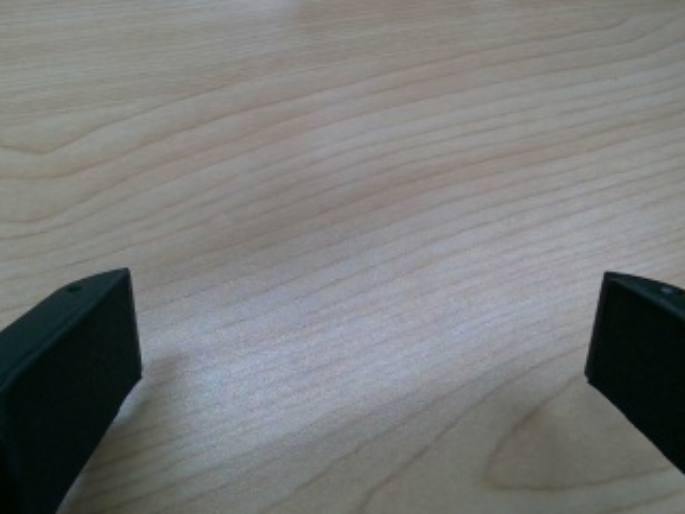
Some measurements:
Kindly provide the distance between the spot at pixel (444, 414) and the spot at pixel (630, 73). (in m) Around 0.147 m.
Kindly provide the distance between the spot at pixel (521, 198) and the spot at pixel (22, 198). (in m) Around 0.140 m.
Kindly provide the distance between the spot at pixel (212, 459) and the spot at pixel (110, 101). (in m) Around 0.114 m.
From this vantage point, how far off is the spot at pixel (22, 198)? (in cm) Around 12.2 cm.
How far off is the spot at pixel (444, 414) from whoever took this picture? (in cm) Around 10.3 cm.
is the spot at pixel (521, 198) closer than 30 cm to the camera Yes.
